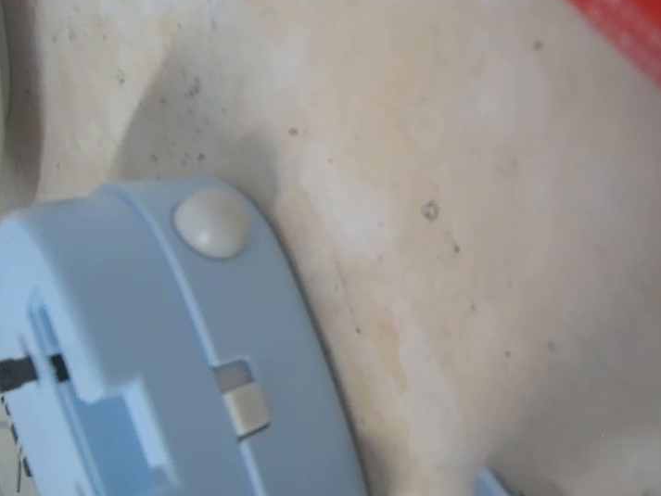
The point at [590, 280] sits 6.8 centimeters from the camera.
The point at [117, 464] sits 12.2 centimeters from the camera.
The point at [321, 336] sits 12.2 centimeters from the camera.
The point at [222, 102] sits 13.3 centimeters from the camera.
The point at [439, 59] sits 8.2 centimeters from the camera.
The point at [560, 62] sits 6.6 centimeters from the camera.
